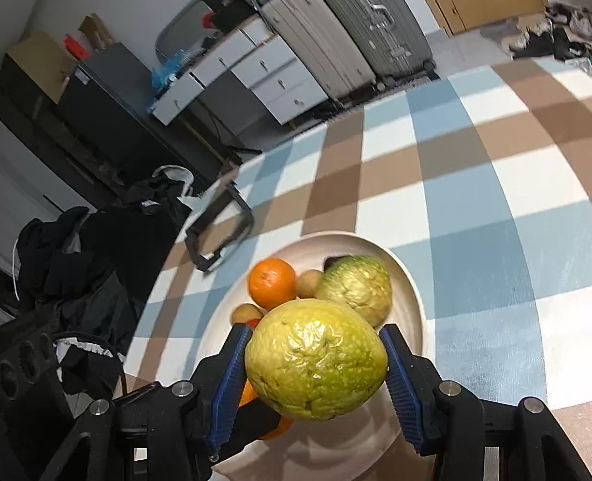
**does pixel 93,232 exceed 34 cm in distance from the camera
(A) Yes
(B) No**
A

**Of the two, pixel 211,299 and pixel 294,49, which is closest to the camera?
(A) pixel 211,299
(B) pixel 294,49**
A

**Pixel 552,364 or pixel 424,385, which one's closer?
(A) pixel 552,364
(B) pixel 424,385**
B

